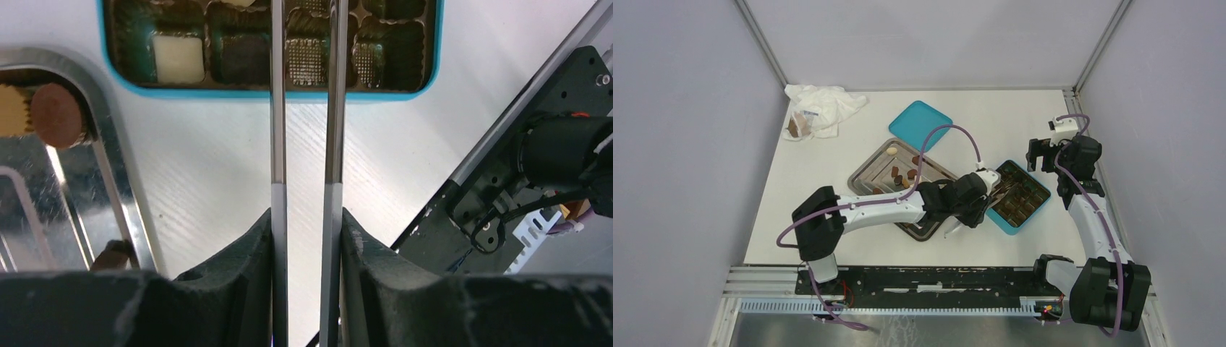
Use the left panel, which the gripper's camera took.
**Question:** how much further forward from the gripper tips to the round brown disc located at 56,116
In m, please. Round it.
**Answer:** Around 0.06m forward.

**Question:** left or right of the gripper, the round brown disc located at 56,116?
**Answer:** Going by the photo, left.

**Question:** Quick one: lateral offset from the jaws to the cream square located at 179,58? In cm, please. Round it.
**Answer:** Looks like 8cm to the left.

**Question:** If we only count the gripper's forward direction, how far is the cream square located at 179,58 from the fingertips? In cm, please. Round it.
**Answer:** I'd say 9cm.

